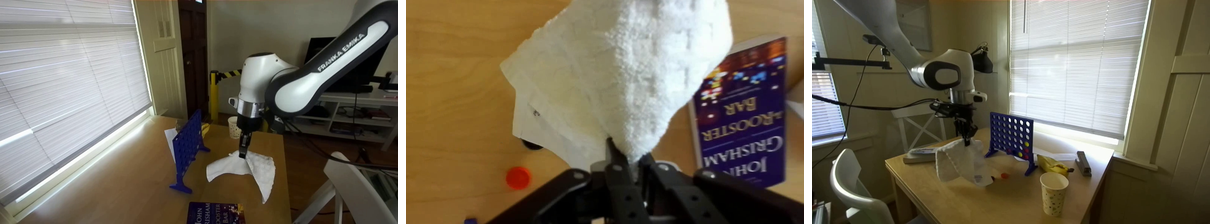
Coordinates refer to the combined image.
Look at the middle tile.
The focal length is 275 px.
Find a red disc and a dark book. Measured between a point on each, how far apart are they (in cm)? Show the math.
Red disc: pixel (518, 177), depth ≈ 36.7 cm
Dark book: pixel (743, 117), depth ≈ 34.7 cm
Difference in the image plane ≈ 29.9 cm
Depth difference = 36.7 − 34.7 = 2.0 cm
Straight-line distance = √(difference in the image plane² + depth difference²) = √(29.9² + 2.0²) = 30.0 cm
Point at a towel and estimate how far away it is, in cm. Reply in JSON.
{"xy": [634, 61], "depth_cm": 13.5}
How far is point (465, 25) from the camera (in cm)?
29.5
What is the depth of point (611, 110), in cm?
14.7
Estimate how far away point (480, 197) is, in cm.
37.6
